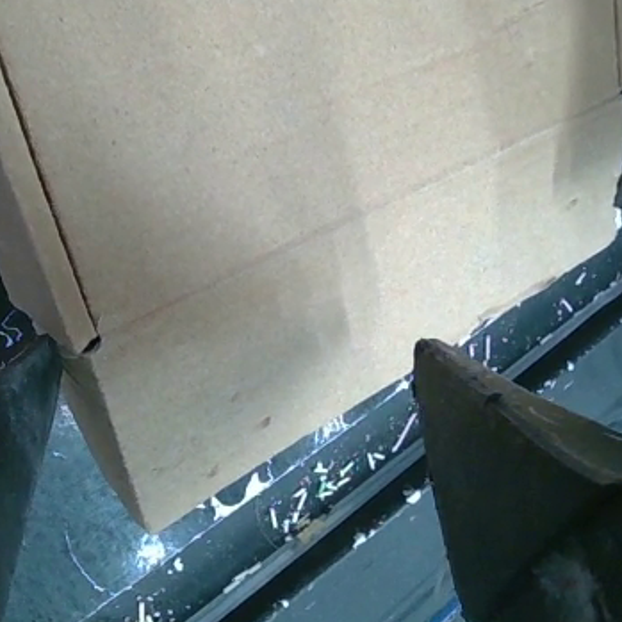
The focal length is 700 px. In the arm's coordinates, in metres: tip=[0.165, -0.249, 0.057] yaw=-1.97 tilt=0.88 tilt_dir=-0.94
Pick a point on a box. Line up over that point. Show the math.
Box: at (278, 91)
Spot straight below the gripper: (230, 356)
Offset right in the image: about 0.008 m
Offset up in the image: about 0.056 m
Image right, in the arm's axes = (cos(yaw), sin(yaw)) = (cos(-1.97), sin(-1.97)) = (-0.389, -0.921)
Image up, in the arm's axes = (-sin(yaw), cos(yaw)) = (0.921, -0.389)
Move = offset right * image right + offset up * image up = 0.008 * (-0.389, -0.921) + 0.056 * (0.921, -0.389) = (0.048, -0.029) m
Target = tip + move = (0.165, -0.249) + (0.048, -0.029) = (0.213, -0.278) m
Distance to move = sqrt(0.048^2 + (-0.029)^2) = 0.056 m
Already lined up (within 0.02 m)? 0.056 >= 0.02, so no
